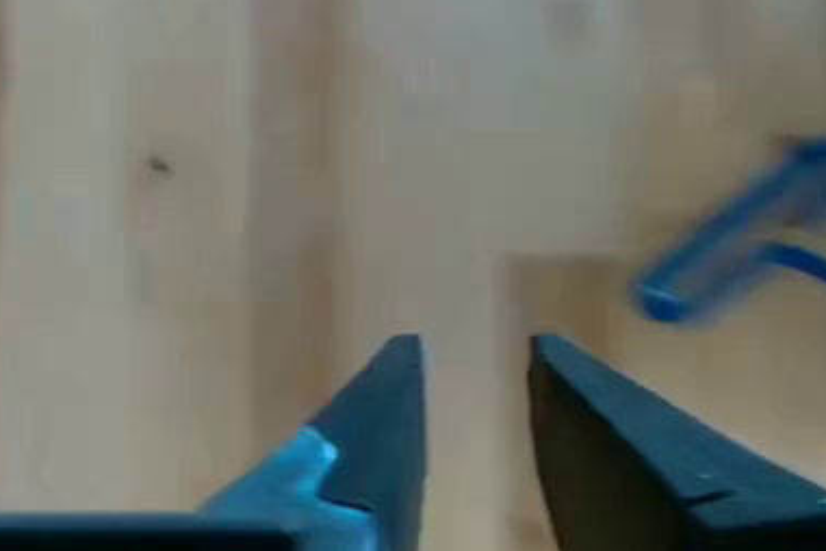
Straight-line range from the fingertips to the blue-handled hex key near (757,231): 200 mm.
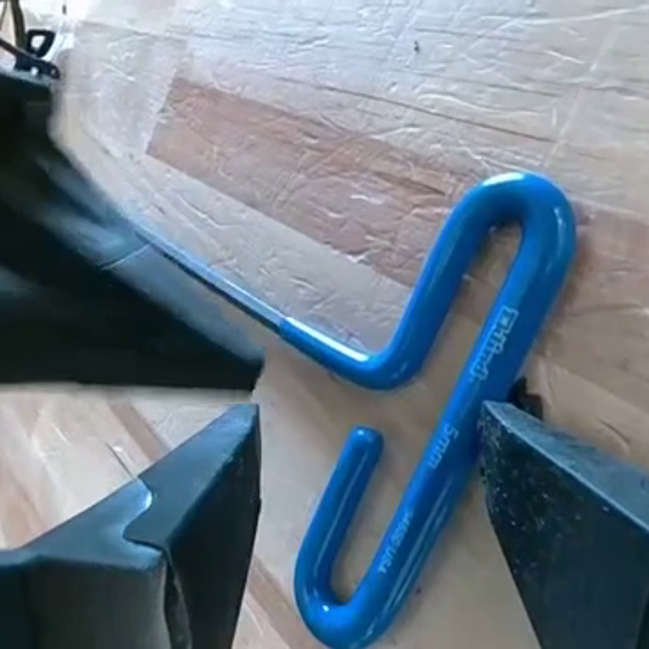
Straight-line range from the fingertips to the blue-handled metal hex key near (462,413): 18 mm.
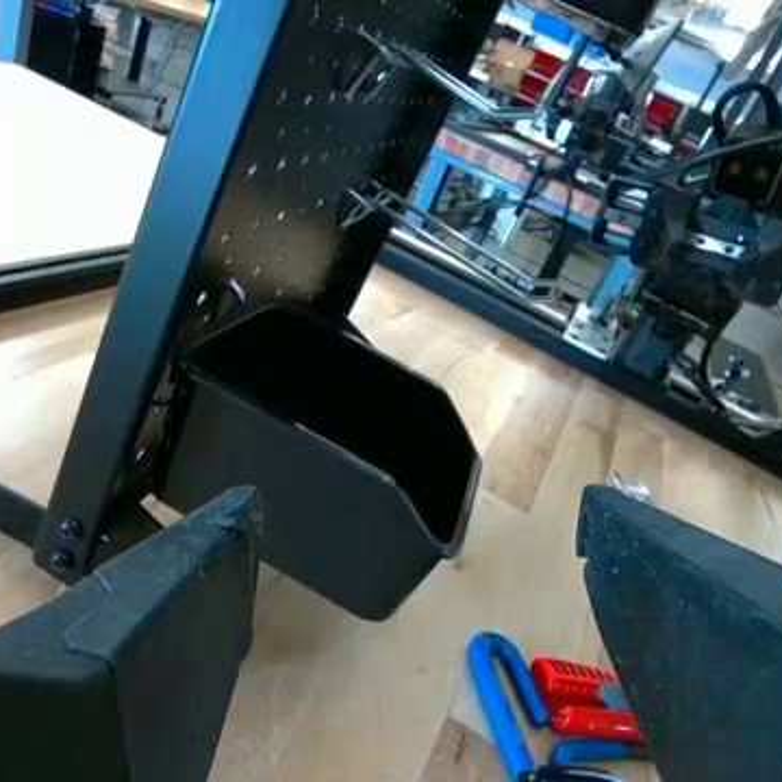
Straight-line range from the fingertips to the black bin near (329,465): 116 mm.
